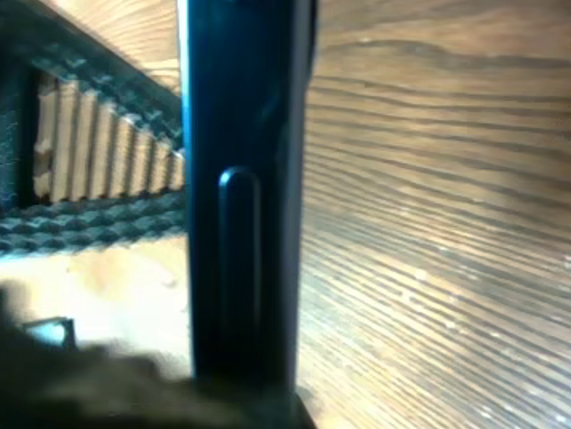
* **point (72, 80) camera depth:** 11.4 centimetres
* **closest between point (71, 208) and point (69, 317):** point (71, 208)
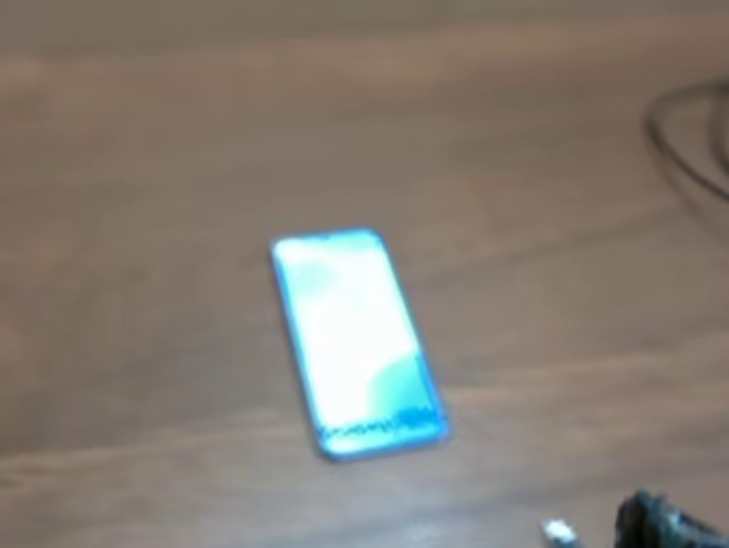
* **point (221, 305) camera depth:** 44.2 centimetres
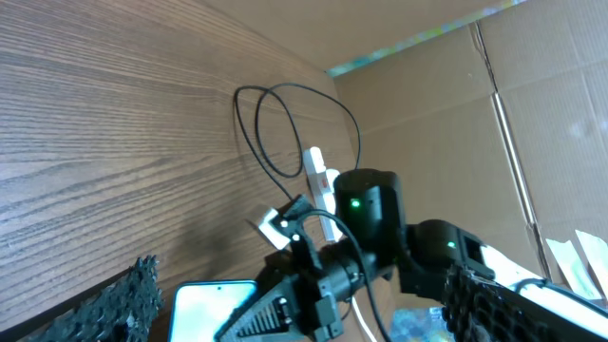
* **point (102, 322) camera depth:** 7.3 centimetres
